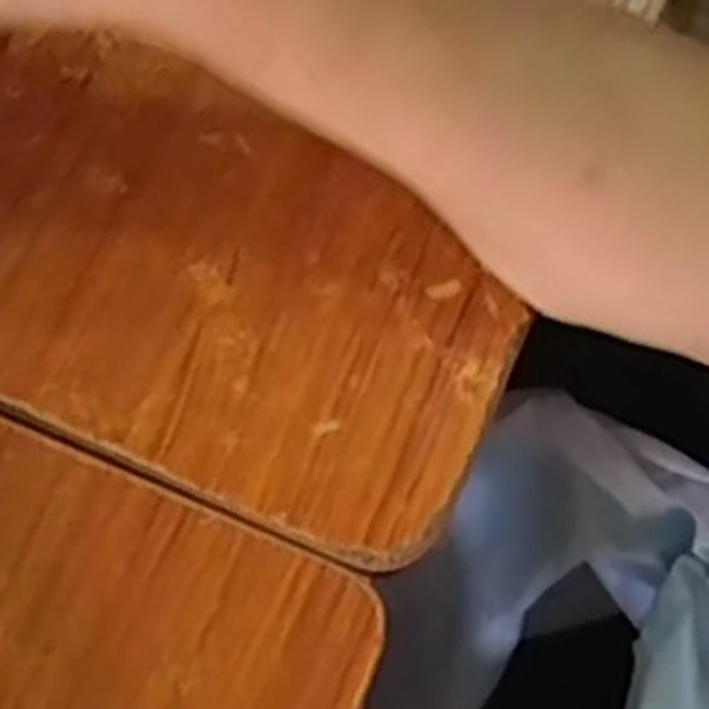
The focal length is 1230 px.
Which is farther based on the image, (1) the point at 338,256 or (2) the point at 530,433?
(2) the point at 530,433

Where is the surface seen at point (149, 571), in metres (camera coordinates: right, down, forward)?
(-0.056, 0.059, 0.336)

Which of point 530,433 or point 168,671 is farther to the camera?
point 530,433

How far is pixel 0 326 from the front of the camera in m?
0.351

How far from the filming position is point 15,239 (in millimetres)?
359

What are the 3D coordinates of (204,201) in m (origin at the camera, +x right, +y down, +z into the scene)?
(-0.044, -0.045, 0.361)

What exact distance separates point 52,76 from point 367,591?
0.593 ft

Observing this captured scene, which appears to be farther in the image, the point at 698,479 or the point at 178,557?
the point at 698,479

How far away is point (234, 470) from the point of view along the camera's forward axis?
33.9cm

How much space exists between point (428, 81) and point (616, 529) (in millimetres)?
195

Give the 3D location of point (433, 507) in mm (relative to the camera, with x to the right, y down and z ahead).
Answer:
(22, 42, 334)

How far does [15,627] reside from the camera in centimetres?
33.2

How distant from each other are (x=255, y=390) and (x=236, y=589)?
0.182ft

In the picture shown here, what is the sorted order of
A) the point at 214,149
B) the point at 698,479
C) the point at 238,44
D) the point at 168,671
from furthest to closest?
the point at 698,479, the point at 214,149, the point at 168,671, the point at 238,44

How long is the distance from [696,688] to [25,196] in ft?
0.868

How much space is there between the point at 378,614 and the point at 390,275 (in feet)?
0.315

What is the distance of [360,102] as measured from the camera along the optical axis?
30.3 centimetres

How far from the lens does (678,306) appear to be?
0.330 meters

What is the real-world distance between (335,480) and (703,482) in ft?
0.474

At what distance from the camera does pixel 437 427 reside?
0.342 m

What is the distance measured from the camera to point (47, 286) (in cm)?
35.5

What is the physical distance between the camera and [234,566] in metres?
0.335

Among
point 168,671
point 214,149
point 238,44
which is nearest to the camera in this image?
point 238,44
